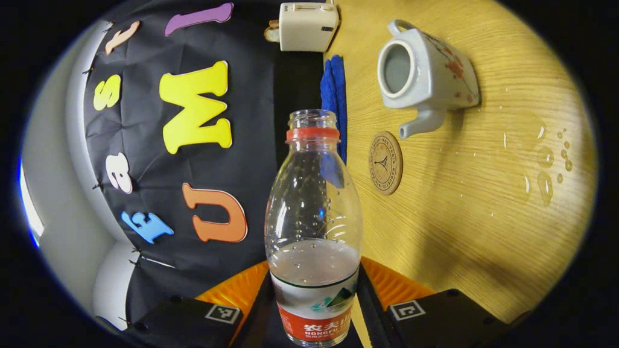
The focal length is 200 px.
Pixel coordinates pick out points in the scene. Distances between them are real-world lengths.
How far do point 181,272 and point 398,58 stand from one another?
42.89 inches

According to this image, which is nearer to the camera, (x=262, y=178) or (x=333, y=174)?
(x=333, y=174)

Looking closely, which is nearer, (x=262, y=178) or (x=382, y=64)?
(x=382, y=64)

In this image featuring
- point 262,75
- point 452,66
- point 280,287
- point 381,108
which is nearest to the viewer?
point 452,66

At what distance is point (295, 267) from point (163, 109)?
0.710 meters

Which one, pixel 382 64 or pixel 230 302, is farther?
pixel 382 64

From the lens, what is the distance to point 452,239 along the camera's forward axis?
0.339 feet

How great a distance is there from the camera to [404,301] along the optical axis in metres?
0.064

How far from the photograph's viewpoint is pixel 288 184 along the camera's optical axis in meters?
0.092

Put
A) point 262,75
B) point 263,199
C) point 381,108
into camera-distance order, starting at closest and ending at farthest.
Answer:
point 381,108 → point 262,75 → point 263,199

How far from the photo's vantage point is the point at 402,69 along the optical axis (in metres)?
0.085

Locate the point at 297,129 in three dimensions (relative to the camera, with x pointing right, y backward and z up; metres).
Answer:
(-0.006, -0.091, 0.024)

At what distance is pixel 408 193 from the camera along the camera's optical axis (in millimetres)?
164

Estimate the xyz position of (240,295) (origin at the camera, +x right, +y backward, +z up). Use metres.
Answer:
(-0.037, -0.077, -0.072)

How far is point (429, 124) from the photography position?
84 millimetres

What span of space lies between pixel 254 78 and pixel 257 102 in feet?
0.282

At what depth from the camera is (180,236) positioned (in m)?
0.650

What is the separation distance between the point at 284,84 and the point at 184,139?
14.75 inches

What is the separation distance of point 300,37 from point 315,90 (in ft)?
0.660

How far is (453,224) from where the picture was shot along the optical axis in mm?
105

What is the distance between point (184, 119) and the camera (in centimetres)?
50.5

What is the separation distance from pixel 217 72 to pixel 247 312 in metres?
0.644

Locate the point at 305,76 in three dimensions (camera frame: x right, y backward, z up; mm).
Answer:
(-15, -518, 335)
